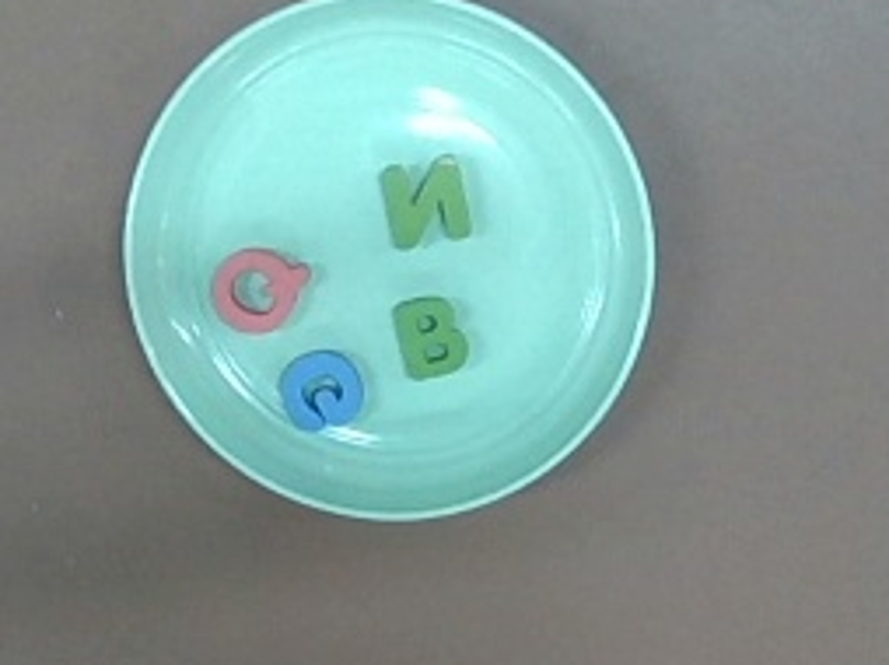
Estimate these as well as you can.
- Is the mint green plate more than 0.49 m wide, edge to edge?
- No
